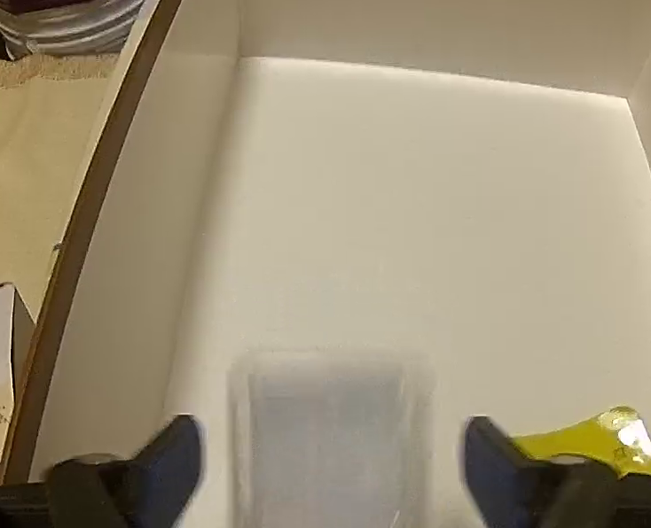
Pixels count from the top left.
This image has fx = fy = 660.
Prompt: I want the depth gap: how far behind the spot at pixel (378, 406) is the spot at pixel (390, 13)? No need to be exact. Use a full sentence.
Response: From the viewpoint, the spot at pixel (390, 13) is farther than the spot at pixel (378, 406) by approximately 7 centimeters.

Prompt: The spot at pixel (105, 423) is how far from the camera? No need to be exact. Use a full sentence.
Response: The spot at pixel (105, 423) is at a depth of 19 centimeters.

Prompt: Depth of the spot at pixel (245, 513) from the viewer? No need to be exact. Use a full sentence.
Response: From the lens, the spot at pixel (245, 513) is about 23 centimeters away.

